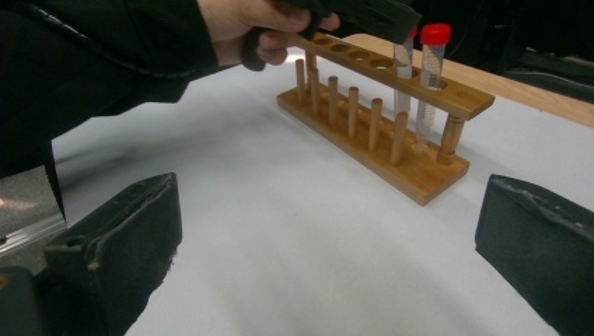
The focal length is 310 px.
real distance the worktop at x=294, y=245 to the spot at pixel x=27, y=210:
141.6 centimeters
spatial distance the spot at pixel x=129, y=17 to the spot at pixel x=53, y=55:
6.7 centimeters
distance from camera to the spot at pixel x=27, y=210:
118.9 centimeters
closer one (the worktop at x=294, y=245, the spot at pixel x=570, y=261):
The spot at pixel x=570, y=261
